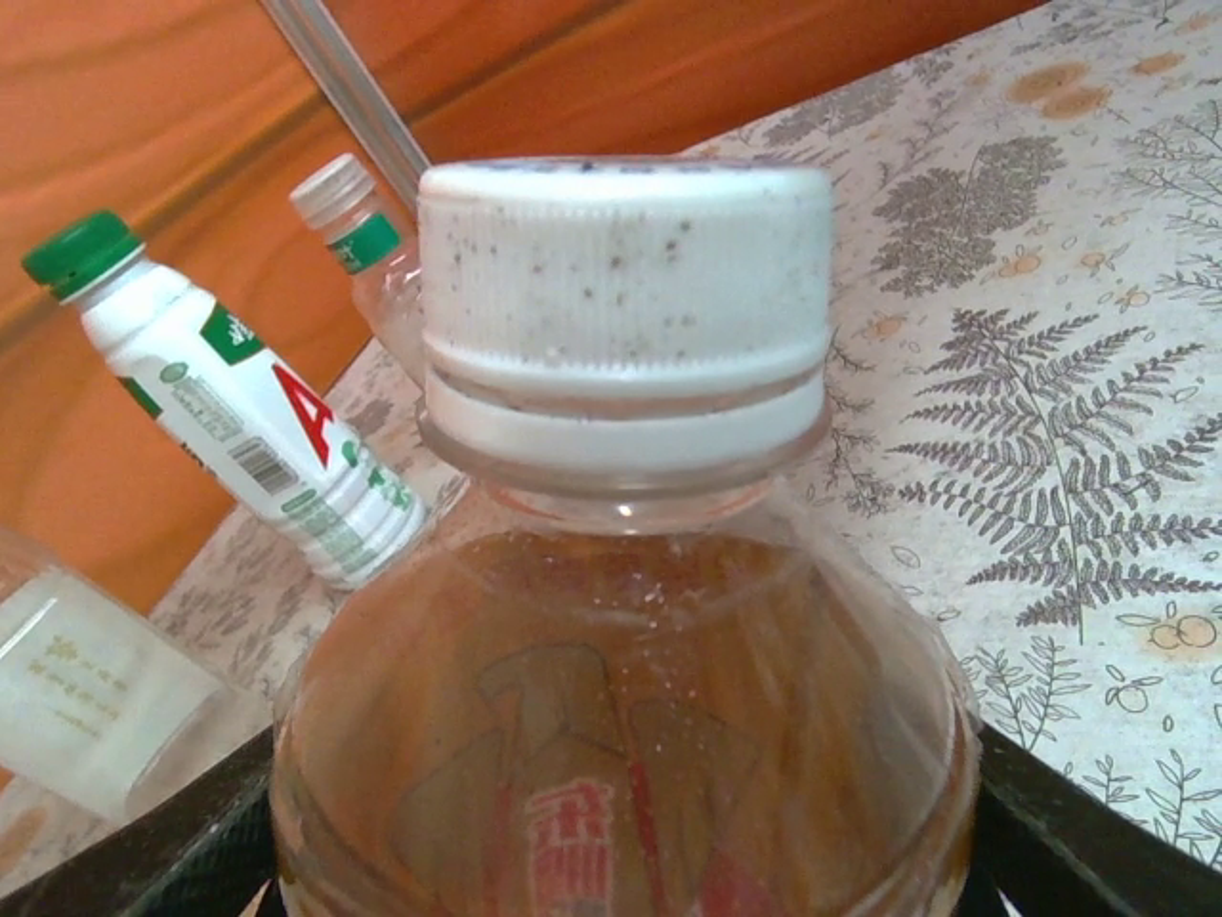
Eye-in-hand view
Q1. Turn the image upside down: which of the white cap located at (x=340, y=182) or the white bottle located at (x=235, y=405) would now appear higher?
A1. The white bottle.

Q2. Seen through the back of a slide of this image, which side holds the white cap located at (x=340, y=182), left or right?
A2. Right.

Q3. With the camera held level facing south, which way from centre lies the white bottle located at (x=235, y=405), east or west?
A3. East.

Q4. Going by the picture, should the white bottle located at (x=235, y=405) be shifted right or left to make it more off-centre?
A4. Left.

